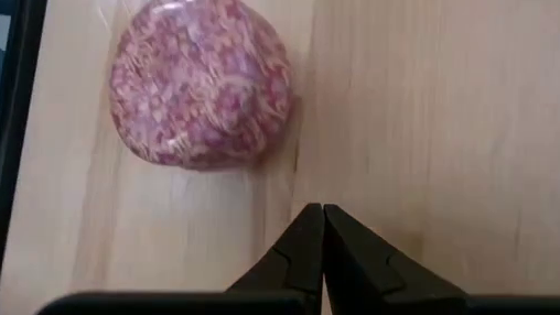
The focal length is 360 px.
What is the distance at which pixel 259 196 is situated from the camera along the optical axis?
14.3cm

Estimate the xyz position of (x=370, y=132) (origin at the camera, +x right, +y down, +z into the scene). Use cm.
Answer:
(3.2, -0.9, 12.6)

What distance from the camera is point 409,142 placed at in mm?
119

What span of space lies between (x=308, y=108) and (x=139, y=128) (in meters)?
0.061

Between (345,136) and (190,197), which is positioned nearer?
(345,136)

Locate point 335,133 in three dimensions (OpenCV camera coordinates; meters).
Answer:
(0.021, -0.009, 0.131)

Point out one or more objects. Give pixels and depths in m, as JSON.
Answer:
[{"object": "pink disc", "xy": [202, 73], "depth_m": 0.108}]

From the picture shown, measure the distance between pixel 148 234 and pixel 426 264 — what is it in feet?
0.396

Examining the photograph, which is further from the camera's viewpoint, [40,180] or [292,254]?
[40,180]

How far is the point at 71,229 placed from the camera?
0.191 meters

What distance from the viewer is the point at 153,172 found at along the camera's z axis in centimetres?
17.0

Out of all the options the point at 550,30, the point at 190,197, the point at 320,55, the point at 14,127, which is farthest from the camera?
the point at 14,127

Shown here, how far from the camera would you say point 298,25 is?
14.4cm

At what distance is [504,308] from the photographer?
33 mm

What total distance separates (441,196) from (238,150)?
67 millimetres

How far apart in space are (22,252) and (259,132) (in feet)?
0.594

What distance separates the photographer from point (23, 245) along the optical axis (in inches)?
8.23

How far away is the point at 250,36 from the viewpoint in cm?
10.8
